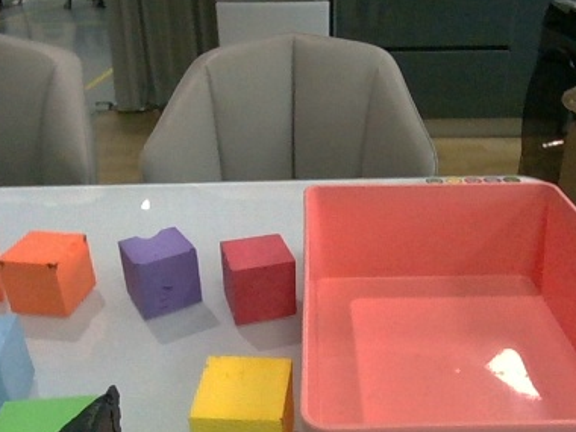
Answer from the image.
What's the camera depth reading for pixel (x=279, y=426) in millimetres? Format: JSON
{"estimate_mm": 365}
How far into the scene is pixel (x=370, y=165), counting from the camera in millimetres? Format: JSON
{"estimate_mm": 1059}
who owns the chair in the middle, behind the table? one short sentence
I can't tell from the photo who owns that chair.
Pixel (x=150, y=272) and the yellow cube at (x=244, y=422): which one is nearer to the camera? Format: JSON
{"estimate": "yellow cube at (x=244, y=422)"}
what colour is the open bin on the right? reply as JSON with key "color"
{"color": "pinkish red"}
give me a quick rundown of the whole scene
Coloured blocks (orange, purple, red, yellow, blue and green) sit on a white table to the left of an empty pinkish-red bin. Grey chairs stand behind the table, with a curtain and dark panels further back. A black tip, probably part of the gripper, pokes in at the bottom left.
